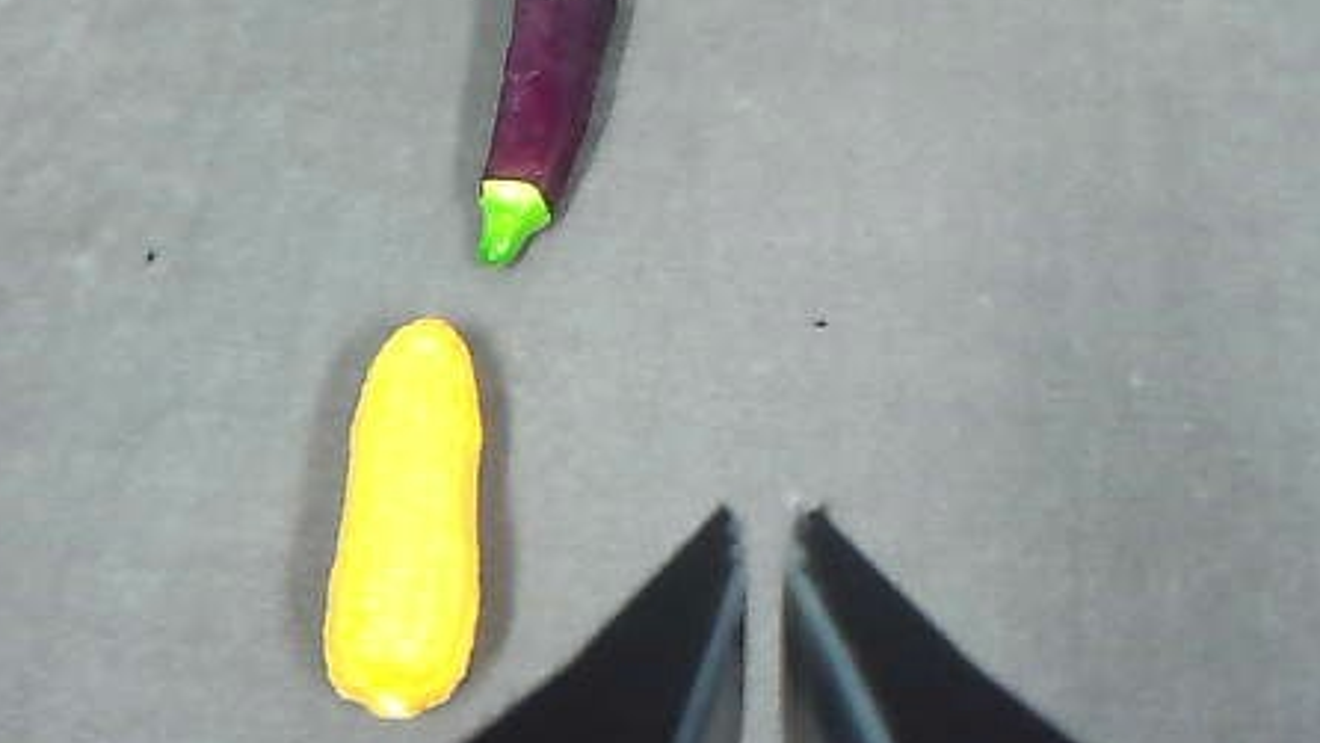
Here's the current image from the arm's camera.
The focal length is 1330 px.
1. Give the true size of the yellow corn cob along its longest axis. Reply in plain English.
Along its longest axis, the yellow corn cob measures 5.1 inches.
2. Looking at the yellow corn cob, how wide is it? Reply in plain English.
The width of the yellow corn cob is 1.6 inches.
